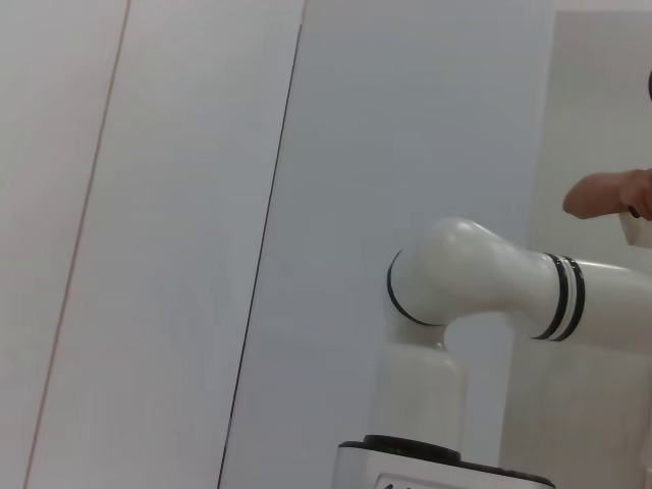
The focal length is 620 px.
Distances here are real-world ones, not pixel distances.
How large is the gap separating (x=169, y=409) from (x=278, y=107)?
0.466 m

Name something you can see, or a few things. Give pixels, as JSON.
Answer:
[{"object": "white arm segment", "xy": [479, 284]}]

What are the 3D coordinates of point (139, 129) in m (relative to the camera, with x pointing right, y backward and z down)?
(-0.181, -0.629, -0.118)

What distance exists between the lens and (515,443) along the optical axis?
5.473 ft

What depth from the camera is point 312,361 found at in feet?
2.939

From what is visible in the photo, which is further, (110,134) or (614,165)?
(614,165)

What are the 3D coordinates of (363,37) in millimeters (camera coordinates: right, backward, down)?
(68, -965, -326)

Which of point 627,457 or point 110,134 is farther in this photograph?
point 627,457

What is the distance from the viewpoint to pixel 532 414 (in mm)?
1667

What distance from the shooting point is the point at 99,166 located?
22.80 inches

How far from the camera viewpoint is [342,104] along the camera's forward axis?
0.954m

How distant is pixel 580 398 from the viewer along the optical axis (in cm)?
165.6

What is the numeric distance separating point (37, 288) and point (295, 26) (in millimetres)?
618

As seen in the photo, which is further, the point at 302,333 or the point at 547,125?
the point at 547,125

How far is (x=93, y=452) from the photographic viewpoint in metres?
0.620

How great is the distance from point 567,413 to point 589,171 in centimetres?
67.5

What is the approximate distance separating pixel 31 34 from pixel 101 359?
0.305 meters

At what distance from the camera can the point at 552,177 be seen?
1805mm
